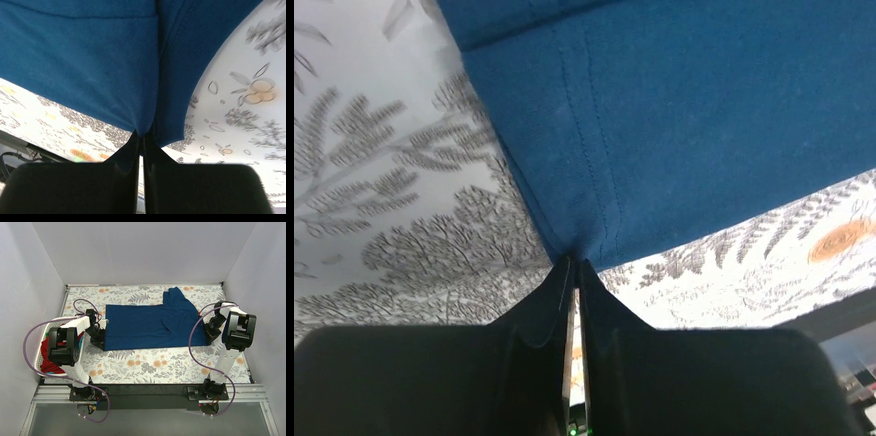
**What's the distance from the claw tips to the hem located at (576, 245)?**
Around 1.1 centimeters

